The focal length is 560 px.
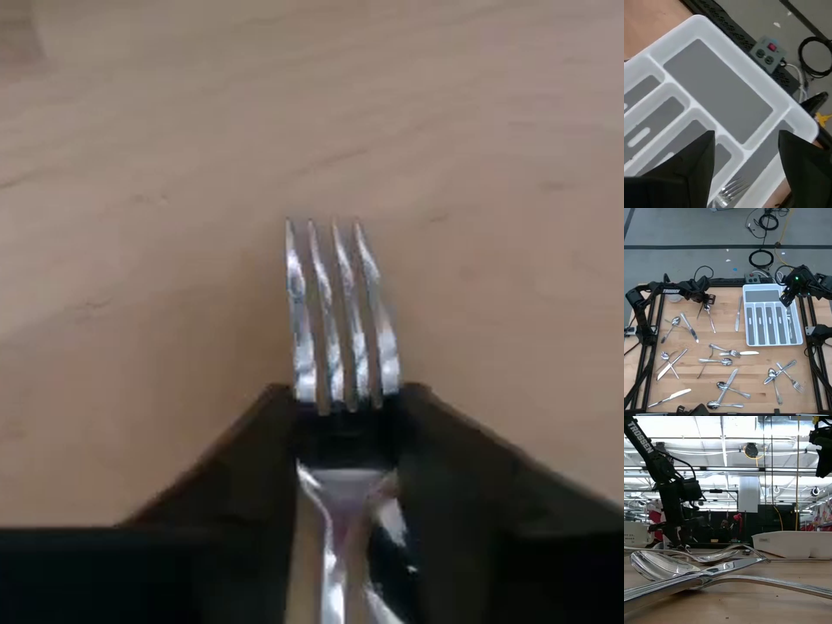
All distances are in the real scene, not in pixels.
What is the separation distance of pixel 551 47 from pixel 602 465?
0.245 feet

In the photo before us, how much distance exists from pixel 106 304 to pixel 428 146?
0.194 feet

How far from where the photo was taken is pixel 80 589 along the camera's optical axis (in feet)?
0.118

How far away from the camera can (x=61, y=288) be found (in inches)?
3.41

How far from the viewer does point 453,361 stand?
9.7 centimetres

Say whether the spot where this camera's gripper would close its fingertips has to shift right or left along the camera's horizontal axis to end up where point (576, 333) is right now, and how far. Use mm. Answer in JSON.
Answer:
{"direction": "right", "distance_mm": 41}

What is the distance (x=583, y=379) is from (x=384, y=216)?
46 mm

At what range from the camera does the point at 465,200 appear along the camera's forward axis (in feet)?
0.318

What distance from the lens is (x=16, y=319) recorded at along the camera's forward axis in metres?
0.085

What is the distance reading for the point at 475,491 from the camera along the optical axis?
6.7cm

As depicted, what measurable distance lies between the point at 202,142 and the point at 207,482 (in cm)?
5.2

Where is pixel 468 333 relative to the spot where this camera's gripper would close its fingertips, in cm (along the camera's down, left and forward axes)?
(-1.6, -2.1, -1.3)

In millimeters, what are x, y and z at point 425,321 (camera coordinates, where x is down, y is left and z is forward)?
(2, -19, 96)

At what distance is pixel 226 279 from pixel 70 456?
1.47 inches

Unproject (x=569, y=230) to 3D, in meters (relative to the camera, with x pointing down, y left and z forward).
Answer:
(-0.014, -0.045, 0.100)

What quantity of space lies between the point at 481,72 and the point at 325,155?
0.103 feet

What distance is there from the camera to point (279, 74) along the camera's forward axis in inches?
3.55

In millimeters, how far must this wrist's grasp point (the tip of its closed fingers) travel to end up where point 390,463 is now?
16

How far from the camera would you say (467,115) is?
0.096 meters

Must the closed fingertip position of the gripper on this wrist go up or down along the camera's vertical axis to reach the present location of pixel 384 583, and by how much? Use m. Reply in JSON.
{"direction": "down", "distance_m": 0.027}

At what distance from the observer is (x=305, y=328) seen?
93mm

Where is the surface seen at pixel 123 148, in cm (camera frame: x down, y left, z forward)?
(-2.6, 3.0, 8.7)
